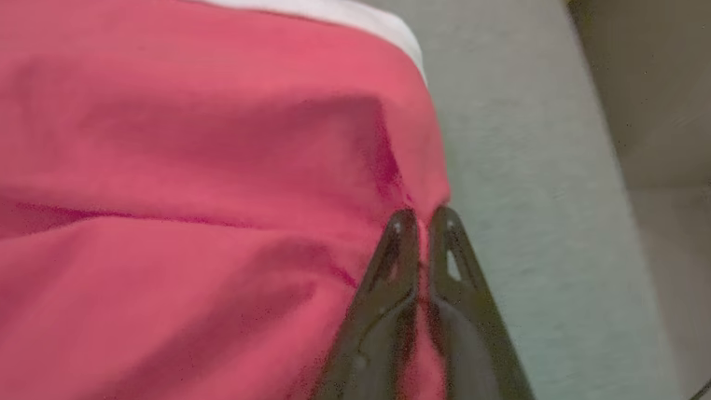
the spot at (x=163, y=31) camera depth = 0.156 m
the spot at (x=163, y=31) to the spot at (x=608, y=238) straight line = 0.187 m
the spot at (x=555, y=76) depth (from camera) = 0.218 m
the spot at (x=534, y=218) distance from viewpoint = 0.179 m
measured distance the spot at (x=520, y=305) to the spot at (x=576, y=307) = 0.025 m
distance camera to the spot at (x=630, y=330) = 0.170 m
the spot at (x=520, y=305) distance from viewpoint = 0.163 m
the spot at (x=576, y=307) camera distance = 0.168 m
